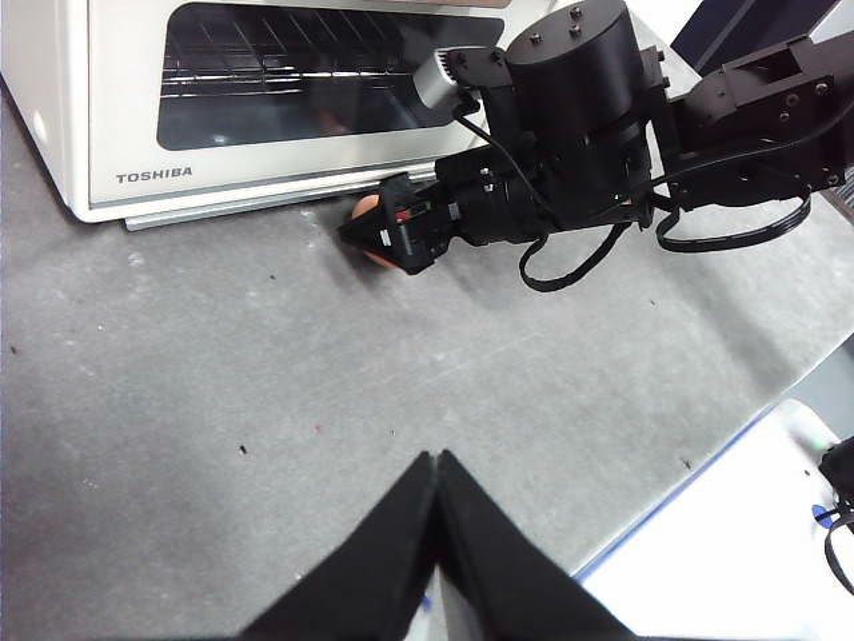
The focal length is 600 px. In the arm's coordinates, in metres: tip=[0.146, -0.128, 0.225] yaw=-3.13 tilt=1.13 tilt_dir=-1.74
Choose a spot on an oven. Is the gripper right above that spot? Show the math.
Oven: pixel (120, 172)
Going straight down, the gripper lands: below the image
Gap right in the image ≈ -0.132 m
Gap up in the image ≈ 0.215 m
Image right, in the arm's axes = (cos(yaw), sin(yaw)) = (cos(-3.13), sin(-3.13)) = (-1.000, -0.012)
Image up, in the arm's axes = (-sin(yaw), cos(yaw)) = (0.012, -1.000)
Move = gap right × image right + gap up × image up = -0.132 × (-1.000, -0.012) + 0.215 × (0.012, -1.000) = (0.135, -0.213) m
Target = tip + move = (0.146, -0.128) + (0.135, -0.213) = (0.281, -0.341) m
Length of the move = √(0.135² + (-0.213)²) = 0.252 m
Lined up (within 0.02 m)? 0.252 ≥ 0.02, so no
